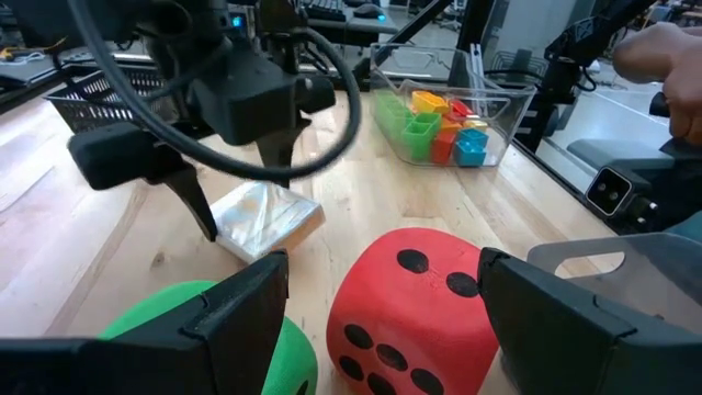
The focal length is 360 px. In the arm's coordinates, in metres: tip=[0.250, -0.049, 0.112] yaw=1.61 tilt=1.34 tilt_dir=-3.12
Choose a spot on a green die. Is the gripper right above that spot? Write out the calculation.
Green die: pixel (291, 360)
Spot straight below the gripper: below the image
Gap right in the image ≈ -0.030 m
Gap up in the image ≈ 0.006 m
Image right, in the arm's axes = (cos(yaw), sin(yaw)) = (cos(1.61), sin(1.61)) = (-0.039, 0.999)
Image up, in the arm's axes = (-sin(yaw), cos(yaw)) = (-0.999, -0.039)
Move = gap right · image right + gap up · image up = -0.030 · (-0.039, 0.999) + 0.006 · (-0.999, -0.039) = (-0.005, -0.030) m
New position = tip + move = (0.250, -0.049) + (-0.005, -0.030) = (0.245, -0.079) m
Length of the move = √((-0.005)² + (-0.030)²) = 0.030 m
Lined up (within 0.02 m)? 0.030 ≥ 0.02, so no
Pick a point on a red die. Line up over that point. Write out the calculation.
Red die: pixel (417, 313)
Spot straight below the gripper: below the image
Gap right in the image ≈ 0.024 m
Gap up in the image ≈ 0.025 m
Image right, in the arm's axes = (cos(yaw), sin(yaw)) = (cos(1.61), sin(1.61)) = (-0.039, 0.999)
Image up, in the arm's axes = (-sin(yaw), cos(yaw)) = (-0.999, -0.039)
Move = gap right · image right + gap up · image up = 0.024 · (-0.039, 0.999) + 0.025 · (-0.999, -0.039) = (-0.026, 0.023) m
New position = tip + move = (0.250, -0.049) + (-0.026, 0.023) = (0.224, -0.026) m
Length of the move = √((-0.026)² + 0.023²) = 0.035 m
Lined up before the move (within 0.02 m)? 0.035 ≥ 0.02, so no
